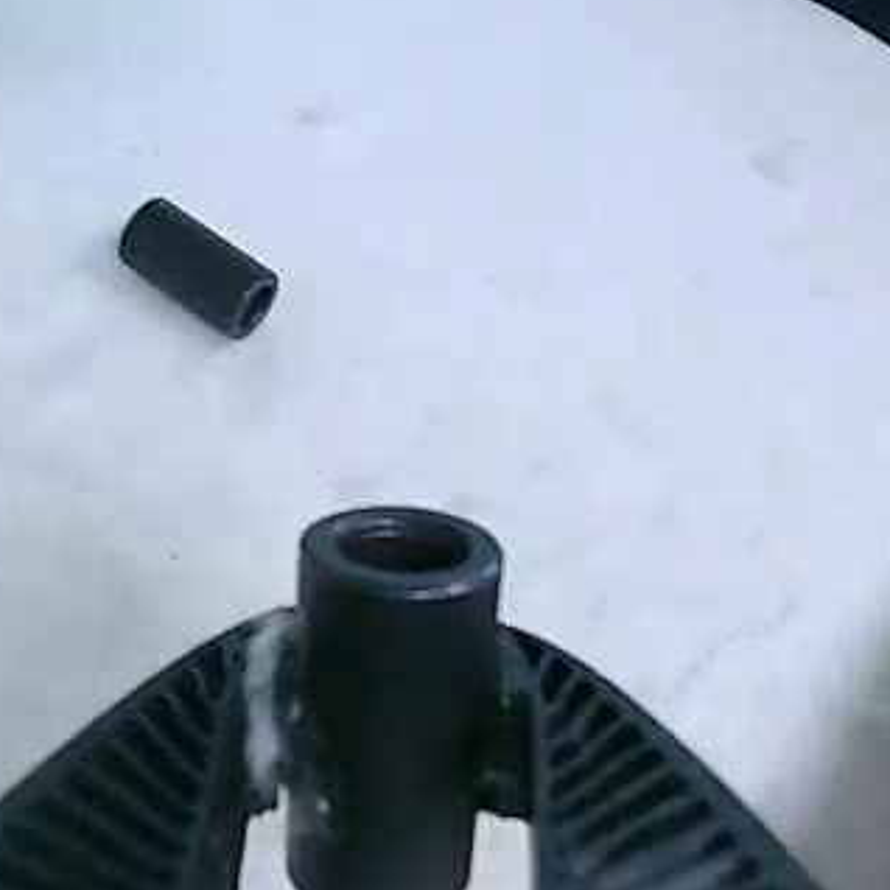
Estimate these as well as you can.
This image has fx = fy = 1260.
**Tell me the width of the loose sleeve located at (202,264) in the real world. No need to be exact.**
2 cm

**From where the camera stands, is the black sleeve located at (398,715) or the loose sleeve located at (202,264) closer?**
the black sleeve

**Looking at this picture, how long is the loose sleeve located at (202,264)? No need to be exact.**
4 cm

